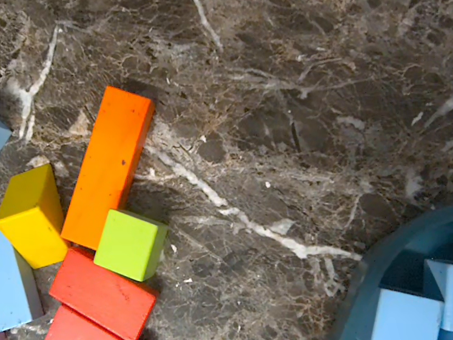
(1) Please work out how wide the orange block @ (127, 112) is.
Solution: roughly 3.1 cm
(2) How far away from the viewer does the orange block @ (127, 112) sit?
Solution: Looks like 23.9 cm.
